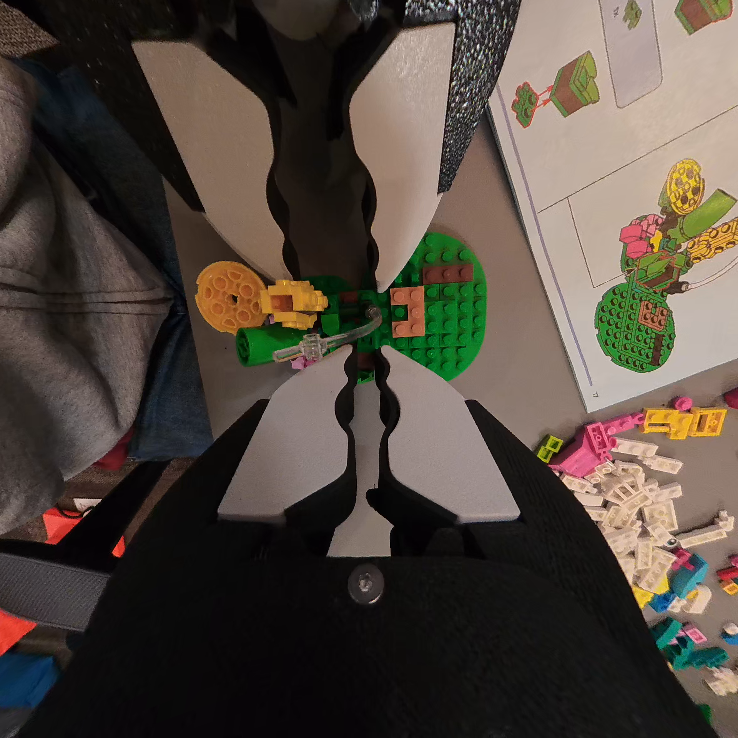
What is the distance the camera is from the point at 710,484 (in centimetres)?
18.6

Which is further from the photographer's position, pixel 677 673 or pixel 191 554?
pixel 677 673

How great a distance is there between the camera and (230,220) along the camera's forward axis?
10.3 cm

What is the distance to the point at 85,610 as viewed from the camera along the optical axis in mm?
296

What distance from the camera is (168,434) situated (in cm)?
34.4

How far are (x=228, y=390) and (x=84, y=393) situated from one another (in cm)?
11.5

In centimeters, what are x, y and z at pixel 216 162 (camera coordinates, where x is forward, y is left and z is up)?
(8.7, 4.3, 5.8)

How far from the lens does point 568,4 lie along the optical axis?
0.116m

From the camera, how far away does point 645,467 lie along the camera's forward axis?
7.31 inches

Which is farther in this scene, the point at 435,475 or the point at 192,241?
the point at 192,241

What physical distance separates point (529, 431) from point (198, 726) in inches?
7.32

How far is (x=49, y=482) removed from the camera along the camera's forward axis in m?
0.192

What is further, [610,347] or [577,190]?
[610,347]

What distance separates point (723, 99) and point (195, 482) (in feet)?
0.758

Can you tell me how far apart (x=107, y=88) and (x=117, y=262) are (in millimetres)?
199

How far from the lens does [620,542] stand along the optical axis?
0.627ft

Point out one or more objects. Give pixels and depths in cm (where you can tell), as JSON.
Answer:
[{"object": "green studded baseplate", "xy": [451, 343], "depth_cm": 16.0}, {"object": "open instruction booklet", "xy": [639, 200], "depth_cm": 13.8}, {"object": "clear curved rod", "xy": [311, 345]}]

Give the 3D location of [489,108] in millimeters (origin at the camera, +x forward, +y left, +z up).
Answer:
(129, -50, 108)
